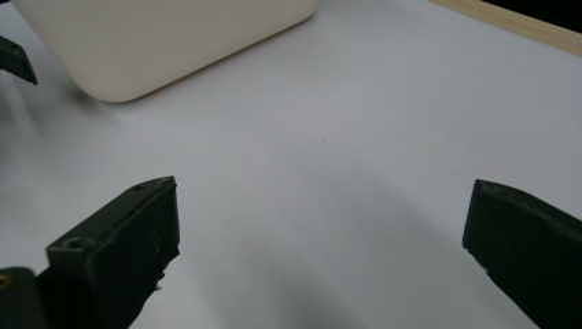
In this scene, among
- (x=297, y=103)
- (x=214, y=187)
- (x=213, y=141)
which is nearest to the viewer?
(x=214, y=187)

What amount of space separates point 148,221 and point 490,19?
1.233 ft

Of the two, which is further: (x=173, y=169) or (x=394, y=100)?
(x=394, y=100)

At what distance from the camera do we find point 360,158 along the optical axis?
0.203 meters

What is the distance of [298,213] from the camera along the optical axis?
180 millimetres

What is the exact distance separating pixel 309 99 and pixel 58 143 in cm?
19.4

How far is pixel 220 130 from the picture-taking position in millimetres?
224

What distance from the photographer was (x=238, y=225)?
177 mm

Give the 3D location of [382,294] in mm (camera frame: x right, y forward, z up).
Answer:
(46, 150, -66)

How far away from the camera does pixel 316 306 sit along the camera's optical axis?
0.487ft

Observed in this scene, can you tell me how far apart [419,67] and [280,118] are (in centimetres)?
13.5

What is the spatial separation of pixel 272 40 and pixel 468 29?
0.650ft

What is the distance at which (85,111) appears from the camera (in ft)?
0.793

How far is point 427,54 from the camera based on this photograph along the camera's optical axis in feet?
0.902

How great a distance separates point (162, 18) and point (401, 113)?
18.8 cm

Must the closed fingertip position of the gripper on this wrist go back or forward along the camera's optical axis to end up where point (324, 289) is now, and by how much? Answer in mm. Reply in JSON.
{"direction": "forward", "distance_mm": 41}

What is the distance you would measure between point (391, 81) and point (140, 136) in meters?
0.206

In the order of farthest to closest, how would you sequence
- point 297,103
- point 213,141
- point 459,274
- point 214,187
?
point 297,103 > point 213,141 > point 214,187 > point 459,274

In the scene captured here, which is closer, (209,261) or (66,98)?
(209,261)

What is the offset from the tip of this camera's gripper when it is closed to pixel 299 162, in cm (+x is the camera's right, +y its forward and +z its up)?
(-0.2, 9.1, 0.8)

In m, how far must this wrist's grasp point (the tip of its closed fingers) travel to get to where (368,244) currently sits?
0.075

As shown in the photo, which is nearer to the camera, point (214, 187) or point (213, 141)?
point (214, 187)

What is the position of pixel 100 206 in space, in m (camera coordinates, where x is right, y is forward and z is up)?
(-0.120, 0.188, -0.027)

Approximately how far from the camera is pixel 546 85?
0.240 meters

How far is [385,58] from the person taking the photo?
0.273 m

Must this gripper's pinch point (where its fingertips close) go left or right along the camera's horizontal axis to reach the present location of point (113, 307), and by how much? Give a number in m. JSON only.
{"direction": "left", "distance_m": 0.045}

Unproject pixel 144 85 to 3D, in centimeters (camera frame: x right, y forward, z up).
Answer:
(-11.5, 23.5, 6.2)
